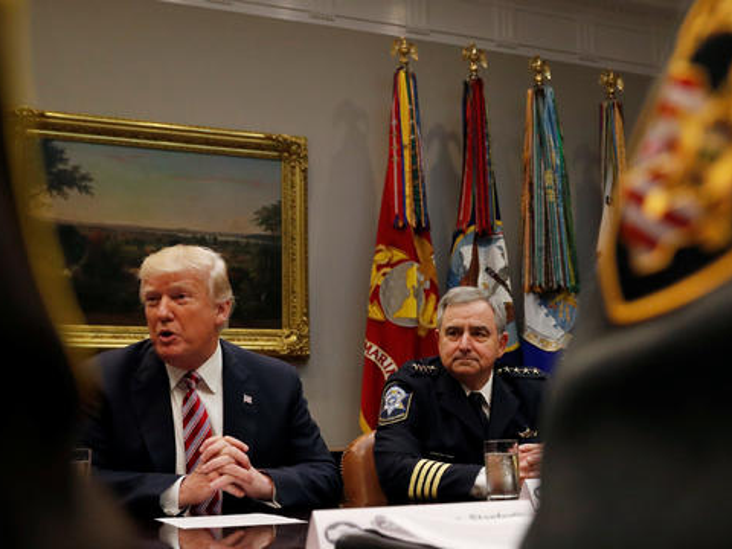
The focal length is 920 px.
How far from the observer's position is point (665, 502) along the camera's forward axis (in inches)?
17.3

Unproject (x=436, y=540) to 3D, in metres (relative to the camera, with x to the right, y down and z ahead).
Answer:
(0.12, 0.46, 1.57)

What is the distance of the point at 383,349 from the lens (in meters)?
5.63

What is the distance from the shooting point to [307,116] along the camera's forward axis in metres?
5.98

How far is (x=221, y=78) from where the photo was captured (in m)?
5.80

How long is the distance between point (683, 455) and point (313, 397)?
546cm

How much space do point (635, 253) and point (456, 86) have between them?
602cm

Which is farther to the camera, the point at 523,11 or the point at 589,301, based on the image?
the point at 523,11

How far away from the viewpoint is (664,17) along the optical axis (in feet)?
23.1

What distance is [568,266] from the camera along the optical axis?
5817 millimetres

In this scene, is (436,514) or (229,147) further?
(229,147)

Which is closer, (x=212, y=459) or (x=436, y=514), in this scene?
(x=436, y=514)

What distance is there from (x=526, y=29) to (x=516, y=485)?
4809 mm

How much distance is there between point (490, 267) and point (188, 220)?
1.87 meters

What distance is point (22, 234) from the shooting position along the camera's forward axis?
1.32 feet

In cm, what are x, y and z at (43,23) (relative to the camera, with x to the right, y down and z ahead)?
(-187, -145, 541)

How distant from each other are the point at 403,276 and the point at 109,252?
1.76 m

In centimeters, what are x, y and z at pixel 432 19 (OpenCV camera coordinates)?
(46, -176, 633)

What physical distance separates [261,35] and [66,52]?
1.20 meters

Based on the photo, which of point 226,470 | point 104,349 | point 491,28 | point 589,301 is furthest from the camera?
point 491,28

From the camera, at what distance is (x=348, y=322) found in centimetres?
596

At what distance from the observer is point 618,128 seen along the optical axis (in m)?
6.34

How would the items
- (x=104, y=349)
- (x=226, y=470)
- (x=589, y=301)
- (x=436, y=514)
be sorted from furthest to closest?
(x=104, y=349) → (x=226, y=470) → (x=436, y=514) → (x=589, y=301)
